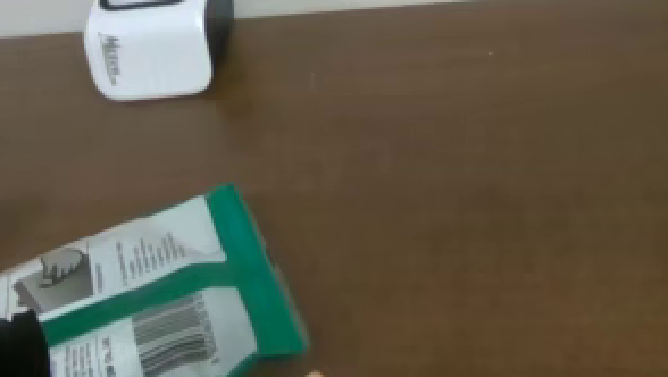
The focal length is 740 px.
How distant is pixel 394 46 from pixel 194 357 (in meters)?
0.31

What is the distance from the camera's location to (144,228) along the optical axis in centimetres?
39.4

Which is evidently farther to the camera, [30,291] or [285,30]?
[285,30]

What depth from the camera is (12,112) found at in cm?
57.0

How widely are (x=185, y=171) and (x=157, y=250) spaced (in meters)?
0.10

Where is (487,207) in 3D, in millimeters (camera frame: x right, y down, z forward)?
(80, 10, 384)

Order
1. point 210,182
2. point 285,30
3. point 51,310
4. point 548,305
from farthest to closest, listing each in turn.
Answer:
point 285,30
point 210,182
point 51,310
point 548,305

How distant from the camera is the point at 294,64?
0.56 m

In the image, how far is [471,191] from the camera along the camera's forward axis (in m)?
0.40

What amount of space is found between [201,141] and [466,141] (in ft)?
0.57

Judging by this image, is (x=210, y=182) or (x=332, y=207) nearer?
(x=332, y=207)

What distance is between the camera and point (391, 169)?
0.42 metres

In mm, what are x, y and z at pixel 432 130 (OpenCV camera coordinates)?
(61, -36, 451)

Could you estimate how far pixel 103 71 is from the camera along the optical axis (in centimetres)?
53.7

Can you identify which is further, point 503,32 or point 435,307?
point 503,32

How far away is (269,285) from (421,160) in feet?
0.43

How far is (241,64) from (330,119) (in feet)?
0.41

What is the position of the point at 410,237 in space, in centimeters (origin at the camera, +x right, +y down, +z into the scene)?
(3.9, 2.4, 37.5)

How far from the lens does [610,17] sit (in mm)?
533

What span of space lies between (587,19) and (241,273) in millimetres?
340

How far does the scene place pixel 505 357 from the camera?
307 mm

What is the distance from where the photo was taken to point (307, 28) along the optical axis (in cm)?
60.8

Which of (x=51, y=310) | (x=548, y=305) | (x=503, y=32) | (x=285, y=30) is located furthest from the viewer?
(x=285, y=30)
